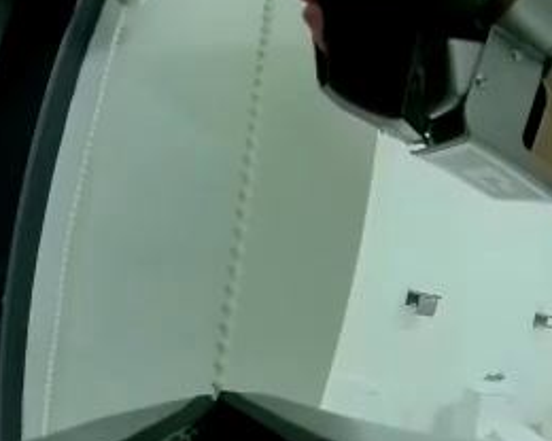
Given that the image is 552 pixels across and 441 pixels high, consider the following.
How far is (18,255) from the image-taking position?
0.525 feet

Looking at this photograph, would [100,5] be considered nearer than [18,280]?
No

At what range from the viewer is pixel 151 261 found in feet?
0.670

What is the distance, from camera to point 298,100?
22.9 centimetres

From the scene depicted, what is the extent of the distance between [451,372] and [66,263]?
217.2 cm

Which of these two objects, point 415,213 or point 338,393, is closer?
point 338,393

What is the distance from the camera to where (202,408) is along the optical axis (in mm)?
90

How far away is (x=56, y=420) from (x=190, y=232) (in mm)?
182

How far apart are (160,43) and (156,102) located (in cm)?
5.0

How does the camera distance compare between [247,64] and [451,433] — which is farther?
[451,433]

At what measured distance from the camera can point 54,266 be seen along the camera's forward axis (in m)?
0.188

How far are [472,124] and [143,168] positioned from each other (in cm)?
18.9

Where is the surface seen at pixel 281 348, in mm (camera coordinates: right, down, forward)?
(6, 89, 215)

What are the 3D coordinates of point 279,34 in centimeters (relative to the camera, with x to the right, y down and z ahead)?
(0.7, -14.2, 23.2)

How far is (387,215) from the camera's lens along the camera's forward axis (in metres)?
1.821

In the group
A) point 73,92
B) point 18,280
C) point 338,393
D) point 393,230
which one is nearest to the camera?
point 18,280

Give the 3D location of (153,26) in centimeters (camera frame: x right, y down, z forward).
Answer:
(-8.7, -15.3, 21.6)

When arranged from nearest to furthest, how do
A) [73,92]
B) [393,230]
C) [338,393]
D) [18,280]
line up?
[18,280], [73,92], [338,393], [393,230]

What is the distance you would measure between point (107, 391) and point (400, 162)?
76.07 inches

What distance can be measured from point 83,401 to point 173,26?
29.6cm

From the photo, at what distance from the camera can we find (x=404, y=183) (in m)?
1.857

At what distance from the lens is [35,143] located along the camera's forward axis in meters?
0.164

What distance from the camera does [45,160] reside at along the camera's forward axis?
17.6 centimetres
